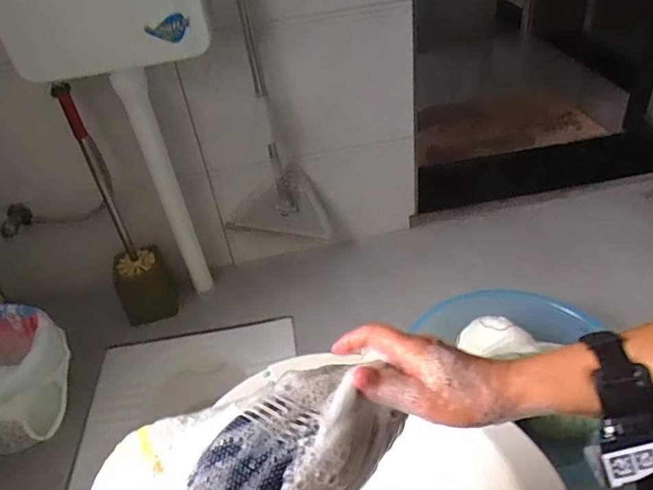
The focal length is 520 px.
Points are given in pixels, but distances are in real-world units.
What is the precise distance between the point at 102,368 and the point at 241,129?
63.0 centimetres

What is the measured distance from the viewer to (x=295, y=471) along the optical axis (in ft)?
1.19

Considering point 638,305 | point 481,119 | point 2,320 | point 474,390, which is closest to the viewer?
point 474,390

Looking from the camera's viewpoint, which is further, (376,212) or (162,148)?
(376,212)

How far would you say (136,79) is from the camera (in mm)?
1012

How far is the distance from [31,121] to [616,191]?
1442 millimetres

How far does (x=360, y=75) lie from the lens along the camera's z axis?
122.0 cm

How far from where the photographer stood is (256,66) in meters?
1.09

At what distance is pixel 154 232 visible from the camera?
1.21 meters

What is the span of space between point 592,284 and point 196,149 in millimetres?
966

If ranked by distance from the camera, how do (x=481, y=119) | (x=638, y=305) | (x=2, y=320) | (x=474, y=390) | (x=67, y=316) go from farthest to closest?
1. (x=481, y=119)
2. (x=67, y=316)
3. (x=638, y=305)
4. (x=2, y=320)
5. (x=474, y=390)

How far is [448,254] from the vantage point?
1346mm

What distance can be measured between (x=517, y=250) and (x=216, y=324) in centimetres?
76.9

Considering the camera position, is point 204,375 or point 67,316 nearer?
point 204,375

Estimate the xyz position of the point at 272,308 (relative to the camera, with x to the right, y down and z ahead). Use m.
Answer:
(-0.135, 0.159, 1.301)

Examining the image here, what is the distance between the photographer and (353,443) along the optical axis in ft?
1.24

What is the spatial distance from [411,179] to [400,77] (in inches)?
9.59

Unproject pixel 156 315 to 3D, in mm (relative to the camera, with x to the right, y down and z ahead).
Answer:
(-412, 170, 1257)

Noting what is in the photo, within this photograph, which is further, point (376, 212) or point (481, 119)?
point (481, 119)

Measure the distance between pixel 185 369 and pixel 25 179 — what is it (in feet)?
1.93

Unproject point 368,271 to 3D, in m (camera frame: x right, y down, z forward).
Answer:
(0.109, 0.069, 1.350)

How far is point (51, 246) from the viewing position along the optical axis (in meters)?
1.22

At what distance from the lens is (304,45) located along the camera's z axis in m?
1.15
